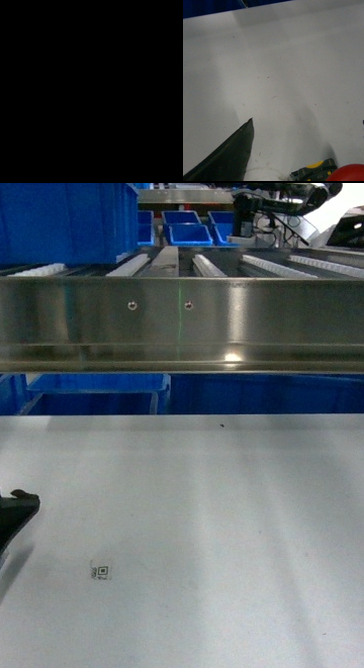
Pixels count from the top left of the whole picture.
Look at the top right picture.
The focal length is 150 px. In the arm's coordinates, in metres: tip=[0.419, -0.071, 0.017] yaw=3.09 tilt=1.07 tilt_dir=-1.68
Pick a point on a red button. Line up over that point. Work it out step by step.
Red button: at (357, 173)
Spot straight below the gripper: (299, 142)
Error right in the picture ≈ 0.014 m
Error up in the picture ≈ -0.028 m
Picture right, in the arm's axes = (cos(yaw), sin(yaw)) = (cos(3.09), sin(3.09)) = (-0.999, 0.052)
Picture up, in the arm's axes = (-sin(yaw), cos(yaw)) = (-0.052, -0.999)
Move = error right · picture right + error up · picture up = 0.014 · (-0.999, 0.052) + (-0.028) · (-0.052, -0.999) = (-0.013, 0.029) m
New position = tip + move = (0.419, -0.071) + (-0.013, 0.029) = (0.406, -0.042) m
Distance to move = √((-0.013)² + 0.029²) = 0.032 m
Lined up before the move (within 0.02 m)? 0.032 ≥ 0.02, so no
